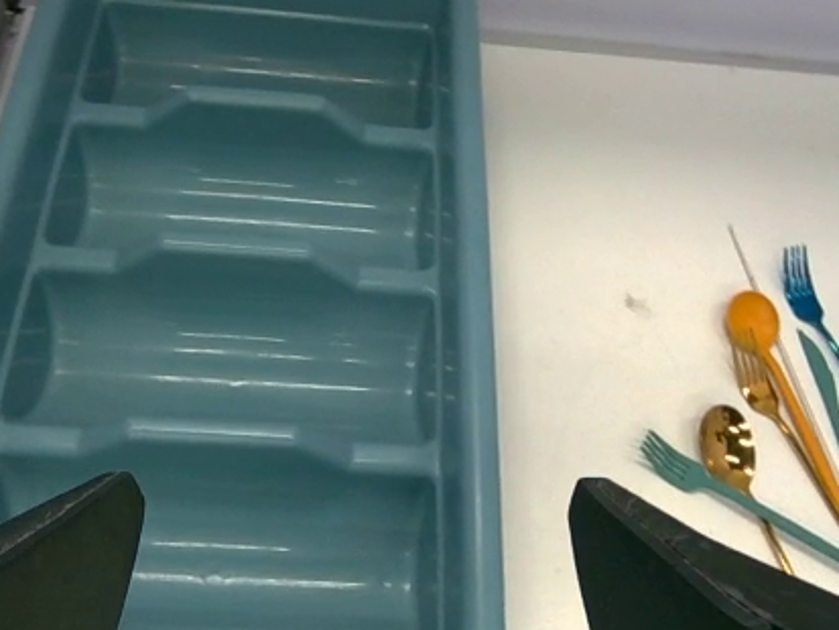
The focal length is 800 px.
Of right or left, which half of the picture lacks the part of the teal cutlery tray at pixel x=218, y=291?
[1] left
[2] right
[2]
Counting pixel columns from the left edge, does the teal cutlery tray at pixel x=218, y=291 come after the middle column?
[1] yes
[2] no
[2]
